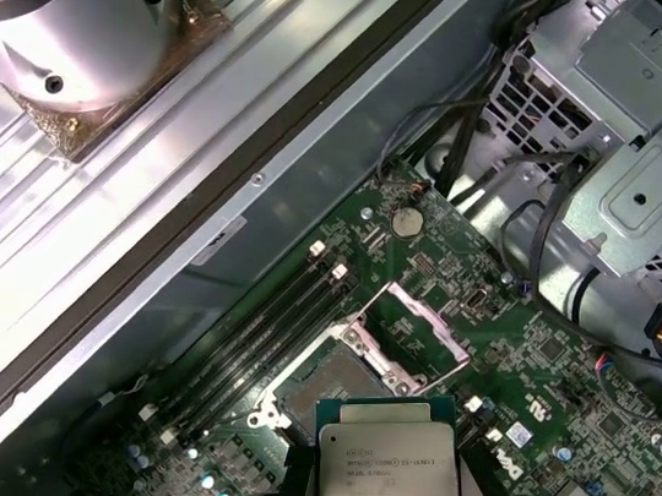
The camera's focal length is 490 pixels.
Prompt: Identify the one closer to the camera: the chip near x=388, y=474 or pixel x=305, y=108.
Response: the chip near x=388, y=474

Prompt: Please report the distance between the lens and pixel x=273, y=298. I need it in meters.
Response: about 0.318 m

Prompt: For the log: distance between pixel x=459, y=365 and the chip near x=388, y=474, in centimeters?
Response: about 17.8 cm

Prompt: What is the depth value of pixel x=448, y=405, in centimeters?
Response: about 15.1 cm

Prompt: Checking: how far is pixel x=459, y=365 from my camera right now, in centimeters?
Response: about 30.4 cm

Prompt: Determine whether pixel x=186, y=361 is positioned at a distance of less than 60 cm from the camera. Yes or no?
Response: yes

